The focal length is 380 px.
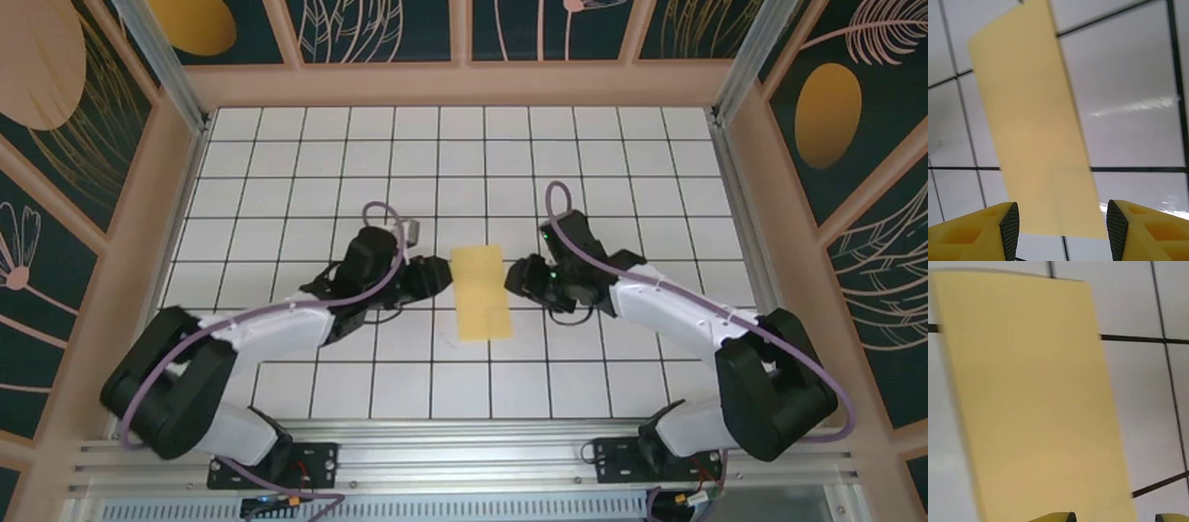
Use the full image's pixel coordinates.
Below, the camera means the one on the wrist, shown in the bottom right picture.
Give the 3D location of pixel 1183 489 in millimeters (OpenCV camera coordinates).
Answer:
(90, 71, 266)

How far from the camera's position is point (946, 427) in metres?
0.171

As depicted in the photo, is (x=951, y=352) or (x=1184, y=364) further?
(x=1184, y=364)

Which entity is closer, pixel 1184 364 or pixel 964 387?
pixel 964 387

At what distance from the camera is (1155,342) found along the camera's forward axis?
27.1 centimetres

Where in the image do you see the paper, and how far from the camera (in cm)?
[1026,417], 19.5 cm

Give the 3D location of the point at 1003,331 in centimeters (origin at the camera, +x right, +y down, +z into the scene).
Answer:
(-2.7, -3.0, 19.5)

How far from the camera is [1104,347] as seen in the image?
0.781ft

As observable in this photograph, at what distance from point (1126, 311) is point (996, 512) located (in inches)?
6.06

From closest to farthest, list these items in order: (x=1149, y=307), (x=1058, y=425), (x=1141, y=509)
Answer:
1. (x=1058, y=425)
2. (x=1141, y=509)
3. (x=1149, y=307)

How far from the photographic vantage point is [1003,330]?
196 mm

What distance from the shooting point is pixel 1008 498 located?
0.599ft

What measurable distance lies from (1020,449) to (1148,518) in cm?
10.3

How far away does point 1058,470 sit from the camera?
20.2 centimetres

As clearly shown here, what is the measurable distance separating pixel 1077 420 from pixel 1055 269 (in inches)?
3.46

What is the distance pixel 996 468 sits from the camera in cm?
18.1

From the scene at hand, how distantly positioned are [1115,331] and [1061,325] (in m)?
0.045

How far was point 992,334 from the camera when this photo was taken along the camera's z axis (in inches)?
7.53
